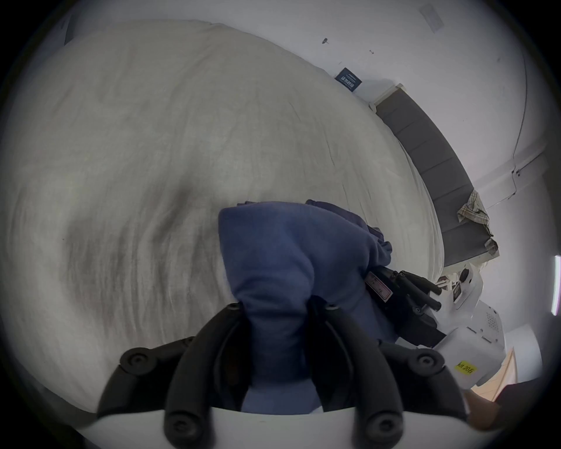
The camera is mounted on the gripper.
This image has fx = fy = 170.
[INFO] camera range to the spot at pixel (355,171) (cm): 28.1
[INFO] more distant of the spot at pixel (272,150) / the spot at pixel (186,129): spot at pixel (272,150)
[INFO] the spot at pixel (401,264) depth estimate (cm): 27.8
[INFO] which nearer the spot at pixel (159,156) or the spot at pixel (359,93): spot at pixel (159,156)
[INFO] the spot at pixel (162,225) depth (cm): 9.6
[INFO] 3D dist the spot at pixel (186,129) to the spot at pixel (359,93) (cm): 129.9
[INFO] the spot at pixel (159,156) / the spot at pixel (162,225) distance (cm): 6.1
